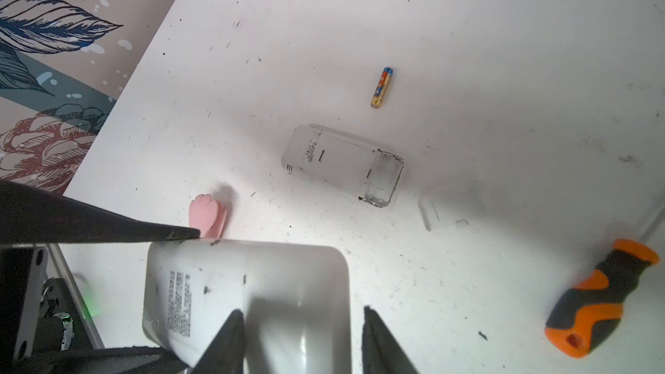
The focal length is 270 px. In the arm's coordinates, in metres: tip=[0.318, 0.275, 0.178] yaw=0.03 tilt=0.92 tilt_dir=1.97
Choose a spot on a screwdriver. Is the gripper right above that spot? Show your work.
Screwdriver: at (602, 298)
Spot straight below the gripper: (302, 322)
Error right in the image ~ 0.138 m
Error up in the image ~ 0.001 m
Image right, in the arm's axes = (cos(yaw), sin(yaw)) = (cos(0.03), sin(0.03)) = (1.000, 0.030)
Image up, in the arm's axes = (-sin(yaw), cos(yaw)) = (-0.030, 1.000)
Move = error right * image right + error up * image up = 0.138 * (1.000, 0.030) + 0.001 * (-0.030, 1.000) = (0.138, 0.005) m
New position = tip + move = (0.318, 0.275) + (0.138, 0.005) = (0.456, 0.280) m
Length of the move = sqrt(0.138**2 + 0.005**2) = 0.138 m
Lined up (within 0.02 m)? 0.138 >= 0.02, so no
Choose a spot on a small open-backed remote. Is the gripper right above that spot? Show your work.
Small open-backed remote: at (340, 164)
Spot straight below the gripper: (302, 322)
Error right in the image ~ -0.025 m (measured parallel to the ground, though from here the point appears right of the landing spot)
Error up in the image ~ 0.116 m
Image right, in the arm's axes = (cos(yaw), sin(yaw)) = (cos(0.03), sin(0.03)) = (1.000, 0.030)
Image up, in the arm's axes = (-sin(yaw), cos(yaw)) = (-0.030, 1.000)
Move = error right * image right + error up * image up = -0.025 * (1.000, 0.030) + 0.116 * (-0.030, 1.000) = (-0.028, 0.115) m
New position = tip + move = (0.318, 0.275) + (-0.028, 0.115) = (0.290, 0.390) m
Length of the move = sqrt((-0.028)**2 + 0.115**2) = 0.118 m
Lined up (within 0.02 m)? 0.118 >= 0.02, so no
